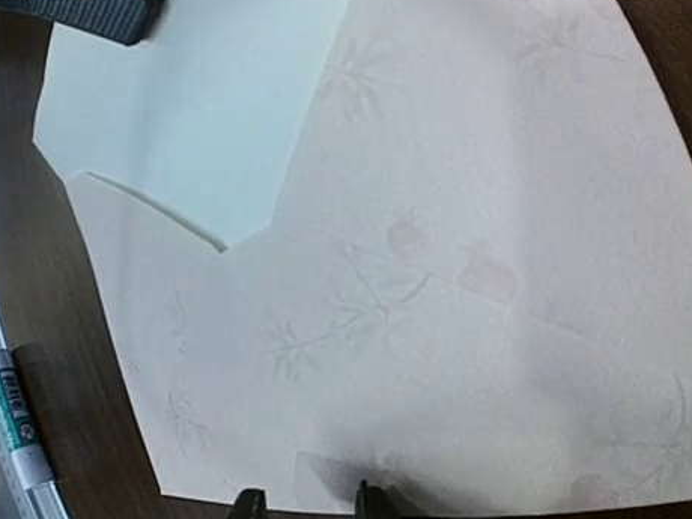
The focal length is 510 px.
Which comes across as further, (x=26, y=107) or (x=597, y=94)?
(x=26, y=107)

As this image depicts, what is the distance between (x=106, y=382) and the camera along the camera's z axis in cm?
16.6

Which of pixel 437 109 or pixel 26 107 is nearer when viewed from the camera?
pixel 437 109

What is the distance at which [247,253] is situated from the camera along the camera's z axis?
0.362 ft

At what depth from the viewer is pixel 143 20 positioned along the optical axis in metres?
0.096

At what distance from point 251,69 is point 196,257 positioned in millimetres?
49

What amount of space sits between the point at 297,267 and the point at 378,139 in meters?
0.031

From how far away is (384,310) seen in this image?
8.9 centimetres

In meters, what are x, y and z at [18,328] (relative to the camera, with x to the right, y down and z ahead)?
(-0.176, 0.039, 0.235)

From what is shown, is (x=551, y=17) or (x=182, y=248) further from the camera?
(x=182, y=248)

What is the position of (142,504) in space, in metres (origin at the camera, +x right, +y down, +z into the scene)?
(-0.073, 0.091, 0.163)

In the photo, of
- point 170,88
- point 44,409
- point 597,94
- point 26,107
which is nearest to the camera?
point 597,94

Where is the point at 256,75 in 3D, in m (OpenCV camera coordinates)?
(-0.018, -0.038, 0.099)

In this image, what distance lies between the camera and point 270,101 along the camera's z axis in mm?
99

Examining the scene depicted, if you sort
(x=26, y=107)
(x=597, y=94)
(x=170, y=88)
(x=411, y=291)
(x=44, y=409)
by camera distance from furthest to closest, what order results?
1. (x=44, y=409)
2. (x=26, y=107)
3. (x=170, y=88)
4. (x=411, y=291)
5. (x=597, y=94)

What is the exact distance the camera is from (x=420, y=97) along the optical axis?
0.081 meters

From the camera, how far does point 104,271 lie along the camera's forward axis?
15.4cm

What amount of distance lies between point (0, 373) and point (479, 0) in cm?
28.9

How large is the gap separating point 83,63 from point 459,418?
0.127 meters

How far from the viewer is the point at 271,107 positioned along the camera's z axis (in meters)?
0.100

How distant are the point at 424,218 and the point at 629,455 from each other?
0.164 feet

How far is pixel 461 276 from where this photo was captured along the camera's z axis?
0.079 m

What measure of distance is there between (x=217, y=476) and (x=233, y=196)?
0.077 metres
